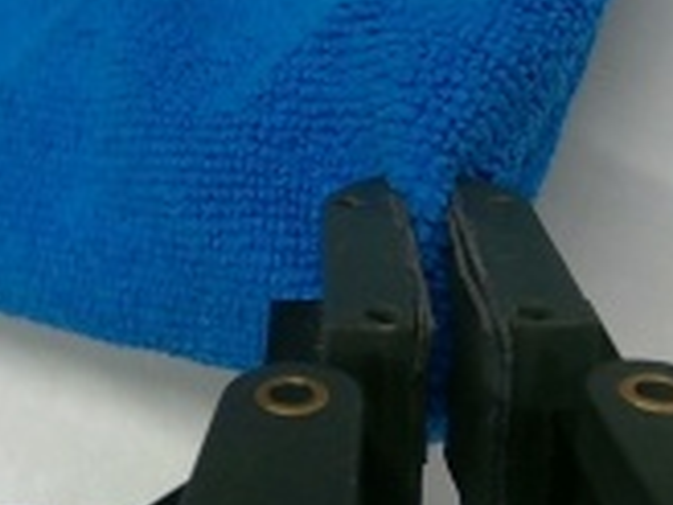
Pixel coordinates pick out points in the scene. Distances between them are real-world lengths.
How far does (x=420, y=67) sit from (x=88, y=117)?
6.8cm

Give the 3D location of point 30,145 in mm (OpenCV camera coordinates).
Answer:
(-56, -20, 163)

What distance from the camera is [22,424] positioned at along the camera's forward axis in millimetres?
156

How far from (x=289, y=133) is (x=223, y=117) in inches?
0.63

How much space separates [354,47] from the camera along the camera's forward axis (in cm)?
13.2

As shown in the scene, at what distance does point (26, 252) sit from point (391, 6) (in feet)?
0.236

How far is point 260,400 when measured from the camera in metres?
0.070

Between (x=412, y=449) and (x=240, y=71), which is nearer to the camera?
(x=412, y=449)

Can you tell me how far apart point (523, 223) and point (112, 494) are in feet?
0.286

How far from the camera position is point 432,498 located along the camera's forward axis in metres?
0.115

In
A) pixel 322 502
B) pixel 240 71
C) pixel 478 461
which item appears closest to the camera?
pixel 322 502

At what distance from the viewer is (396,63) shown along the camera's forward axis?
0.126 metres

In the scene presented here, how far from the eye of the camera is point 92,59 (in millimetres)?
167

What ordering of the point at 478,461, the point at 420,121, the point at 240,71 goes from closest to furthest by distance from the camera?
the point at 478,461 < the point at 420,121 < the point at 240,71

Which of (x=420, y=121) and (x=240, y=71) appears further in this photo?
(x=240, y=71)

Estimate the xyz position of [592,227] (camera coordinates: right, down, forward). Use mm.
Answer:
(41, -4, 143)

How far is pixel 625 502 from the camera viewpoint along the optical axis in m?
0.062

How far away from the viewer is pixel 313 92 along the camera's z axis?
130 millimetres

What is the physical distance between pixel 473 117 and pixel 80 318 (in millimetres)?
66

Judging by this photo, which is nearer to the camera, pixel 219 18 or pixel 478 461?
pixel 478 461

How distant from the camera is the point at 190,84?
15.2 centimetres

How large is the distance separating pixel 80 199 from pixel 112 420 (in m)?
0.037

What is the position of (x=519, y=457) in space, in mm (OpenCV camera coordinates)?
(15, 17, 77)
